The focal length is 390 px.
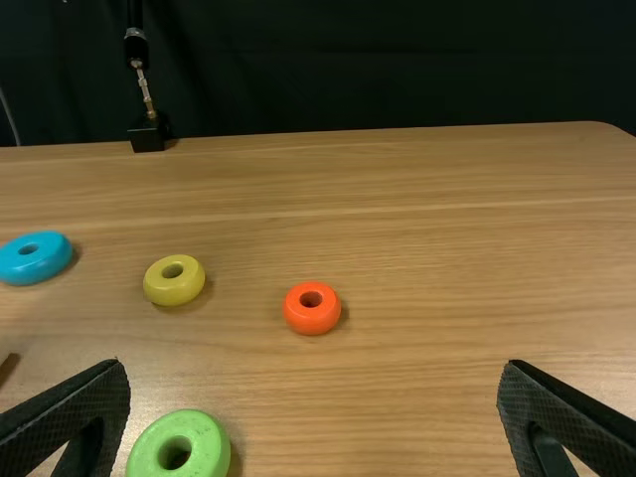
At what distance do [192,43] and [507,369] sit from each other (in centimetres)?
66.6

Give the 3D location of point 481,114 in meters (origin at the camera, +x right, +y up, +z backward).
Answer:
(0.288, 0.213, -0.650)

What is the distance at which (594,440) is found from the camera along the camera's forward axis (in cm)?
6.2

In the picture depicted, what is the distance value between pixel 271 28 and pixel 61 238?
43.6 centimetres

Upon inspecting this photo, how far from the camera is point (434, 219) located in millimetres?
400

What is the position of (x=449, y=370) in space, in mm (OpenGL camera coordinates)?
(92, -87, -257)

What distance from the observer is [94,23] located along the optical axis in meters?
0.600

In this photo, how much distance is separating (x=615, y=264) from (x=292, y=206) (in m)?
0.309

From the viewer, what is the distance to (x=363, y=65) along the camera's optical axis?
0.616 metres

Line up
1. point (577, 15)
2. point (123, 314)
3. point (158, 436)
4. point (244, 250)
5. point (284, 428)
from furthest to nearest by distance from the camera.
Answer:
point (577, 15), point (244, 250), point (123, 314), point (284, 428), point (158, 436)

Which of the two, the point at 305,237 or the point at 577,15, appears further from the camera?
the point at 577,15

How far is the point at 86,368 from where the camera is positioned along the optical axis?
0.269 meters

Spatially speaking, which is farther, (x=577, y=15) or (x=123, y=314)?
(x=577, y=15)

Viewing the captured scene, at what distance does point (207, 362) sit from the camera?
0.270m

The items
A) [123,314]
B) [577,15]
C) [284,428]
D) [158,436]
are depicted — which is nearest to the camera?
[158,436]

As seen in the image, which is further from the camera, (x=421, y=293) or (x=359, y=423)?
(x=421, y=293)

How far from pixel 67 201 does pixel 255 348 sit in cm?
33.6

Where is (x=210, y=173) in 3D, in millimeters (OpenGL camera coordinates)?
(-132, 87, -504)

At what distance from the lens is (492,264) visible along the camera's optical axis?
0.339 metres

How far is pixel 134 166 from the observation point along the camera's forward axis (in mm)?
529

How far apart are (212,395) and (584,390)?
0.238 m

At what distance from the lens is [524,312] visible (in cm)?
29.4

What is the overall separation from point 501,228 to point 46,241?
0.440m
